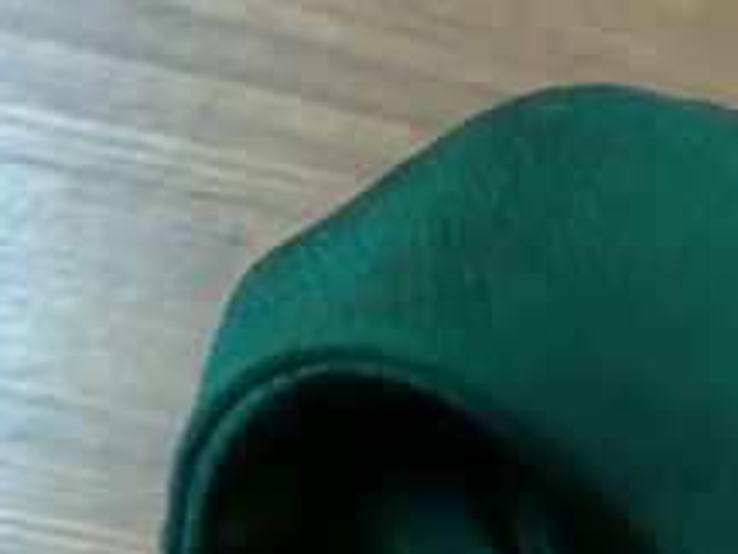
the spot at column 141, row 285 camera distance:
0.243 m
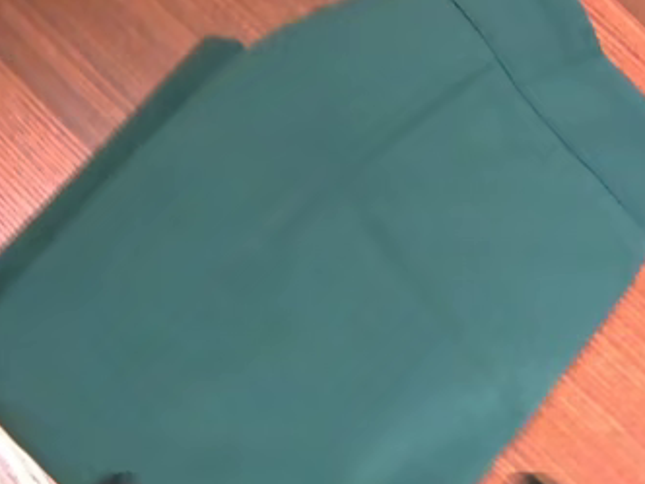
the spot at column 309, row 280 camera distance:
0.218 m
